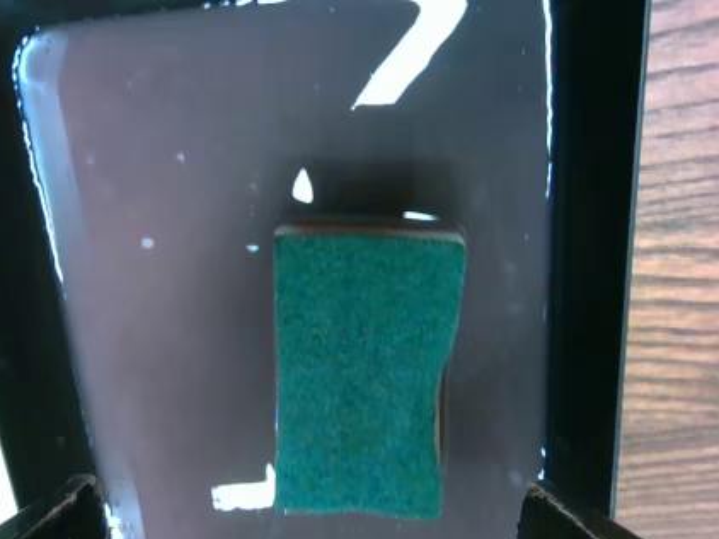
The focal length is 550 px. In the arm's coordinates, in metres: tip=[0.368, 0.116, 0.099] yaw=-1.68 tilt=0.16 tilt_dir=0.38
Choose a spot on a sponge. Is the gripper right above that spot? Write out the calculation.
Sponge: at (368, 280)
Spot straight below the gripper: (328, 348)
Gap right in the picture ≈ 0.012 m
Gap up in the picture ≈ 0.021 m
Picture right, in the arm's axes = (cos(yaw), sin(yaw)) = (cos(-1.68), sin(-1.68)) = (-0.109, -0.994)
Picture up, in the arm's axes = (-sin(yaw), cos(yaw)) = (0.994, -0.109)
Move = gap right × picture right + gap up × picture up = 0.012 × (-0.109, -0.994) + 0.021 × (0.994, -0.109) = (0.020, -0.014) m
Goal = tip + move = (0.368, 0.116) + (0.020, -0.014) = (0.388, 0.102) m
Length of the move = √(0.020² + (-0.014)²) = 0.024 m
Lined up (within 0.02 m)? 0.024 ≥ 0.02, so no
